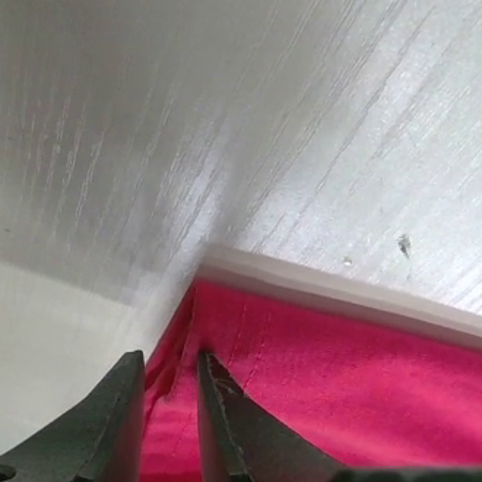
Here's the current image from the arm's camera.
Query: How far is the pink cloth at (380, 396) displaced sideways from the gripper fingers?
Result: right by 6.0cm
